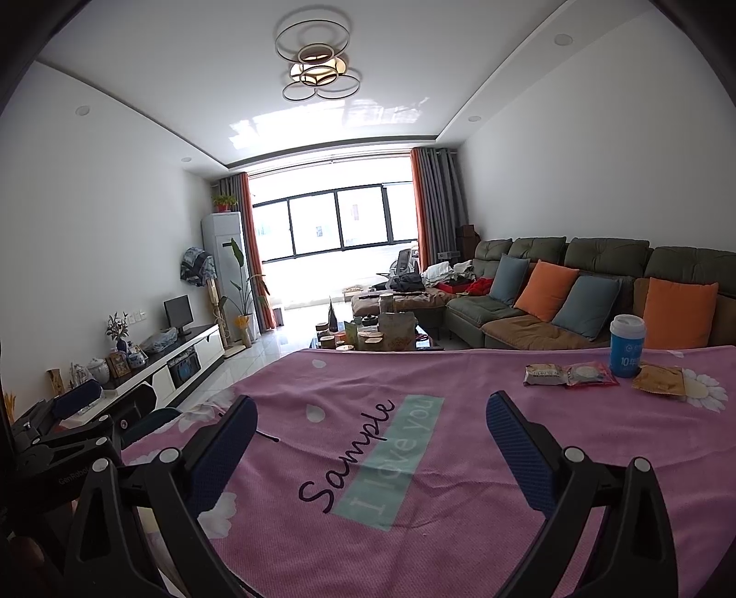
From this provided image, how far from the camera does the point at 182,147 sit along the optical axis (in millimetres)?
2003

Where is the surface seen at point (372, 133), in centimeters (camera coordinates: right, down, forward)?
(1.7, -228.1, 294.9)

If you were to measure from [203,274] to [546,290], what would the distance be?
332.6 cm

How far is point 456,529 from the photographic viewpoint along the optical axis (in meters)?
0.148

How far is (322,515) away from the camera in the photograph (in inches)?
6.89

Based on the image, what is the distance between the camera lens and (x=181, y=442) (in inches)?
10.30

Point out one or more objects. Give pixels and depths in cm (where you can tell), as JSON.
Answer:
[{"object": "green sofa", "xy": [606, 255], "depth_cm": 119.9}, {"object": "tan snack wrapper", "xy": [544, 374], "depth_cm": 30.7}, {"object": "red clear packet", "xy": [590, 374]}, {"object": "pink flowered cloth", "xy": [460, 368], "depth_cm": 38.9}, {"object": "glass coffee table", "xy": [431, 346]}, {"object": "brown wrapper", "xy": [659, 380]}]

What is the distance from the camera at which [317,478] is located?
0.218 meters

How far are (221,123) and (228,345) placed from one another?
247.8cm

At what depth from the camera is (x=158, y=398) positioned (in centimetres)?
155.2

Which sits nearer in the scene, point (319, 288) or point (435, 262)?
point (435, 262)

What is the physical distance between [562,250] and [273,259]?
4469mm

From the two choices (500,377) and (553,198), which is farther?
(553,198)

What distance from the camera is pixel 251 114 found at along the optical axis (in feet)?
6.210

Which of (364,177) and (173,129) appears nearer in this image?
(173,129)

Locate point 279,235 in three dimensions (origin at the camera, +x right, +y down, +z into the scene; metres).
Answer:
(-1.653, -1.491, 4.746)

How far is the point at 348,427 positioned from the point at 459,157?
417.3 centimetres

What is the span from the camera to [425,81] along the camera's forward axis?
5.698ft
